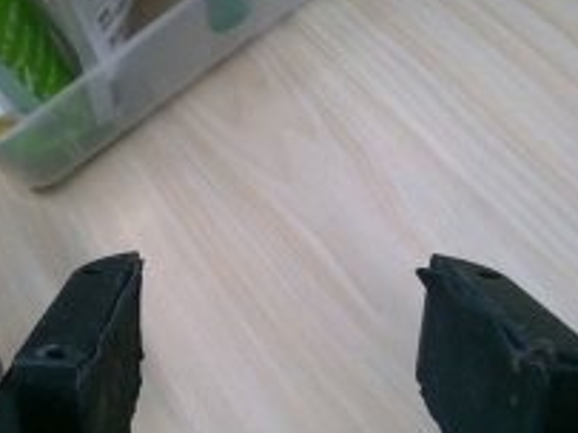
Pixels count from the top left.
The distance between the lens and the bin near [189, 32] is 27.4 centimetres.
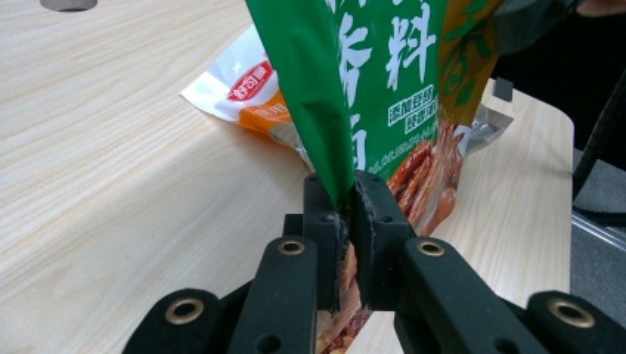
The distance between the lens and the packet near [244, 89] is 27.1 centimetres.
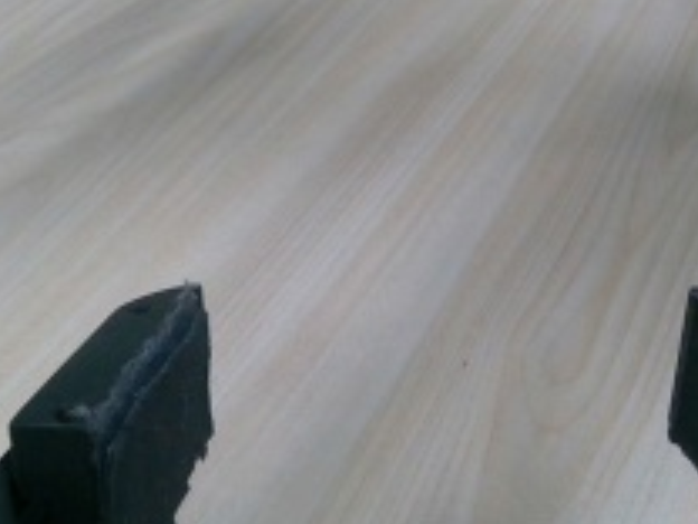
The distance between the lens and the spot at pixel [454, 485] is 15.7 centimetres.
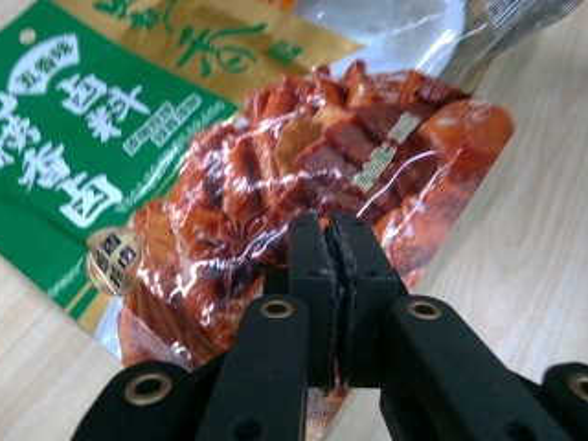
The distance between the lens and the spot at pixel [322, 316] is 7.7 centimetres.
